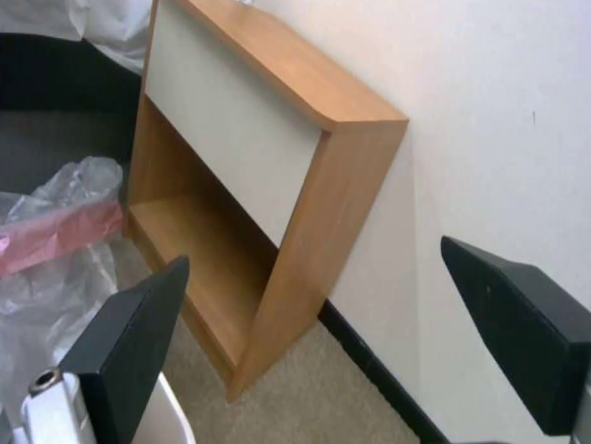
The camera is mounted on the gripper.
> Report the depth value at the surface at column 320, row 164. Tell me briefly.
Close to 0.406 metres.
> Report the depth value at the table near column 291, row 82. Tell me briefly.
Close to 0.409 metres.
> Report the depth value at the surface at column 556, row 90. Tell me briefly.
Close to 0.500 metres.
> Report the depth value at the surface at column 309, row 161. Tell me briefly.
Close to 0.403 metres.
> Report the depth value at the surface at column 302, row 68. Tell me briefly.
Close to 0.524 metres.
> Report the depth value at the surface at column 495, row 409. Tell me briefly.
Close to 0.616 metres.
